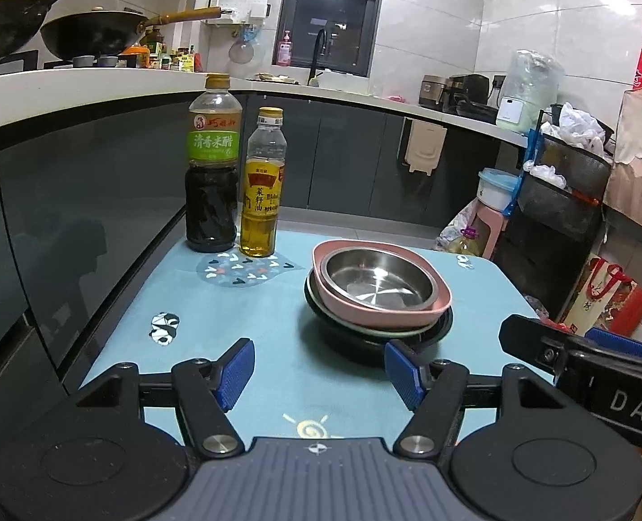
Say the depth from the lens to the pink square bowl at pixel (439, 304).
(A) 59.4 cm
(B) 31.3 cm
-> B
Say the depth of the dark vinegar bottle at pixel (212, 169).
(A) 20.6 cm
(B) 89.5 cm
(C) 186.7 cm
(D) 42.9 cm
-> D
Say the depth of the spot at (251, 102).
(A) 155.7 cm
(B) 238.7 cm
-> A
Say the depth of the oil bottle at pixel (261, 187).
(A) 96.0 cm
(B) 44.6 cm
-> B
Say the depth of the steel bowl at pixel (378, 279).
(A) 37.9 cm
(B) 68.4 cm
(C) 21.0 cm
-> A
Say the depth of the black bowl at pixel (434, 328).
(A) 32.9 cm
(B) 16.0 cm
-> A
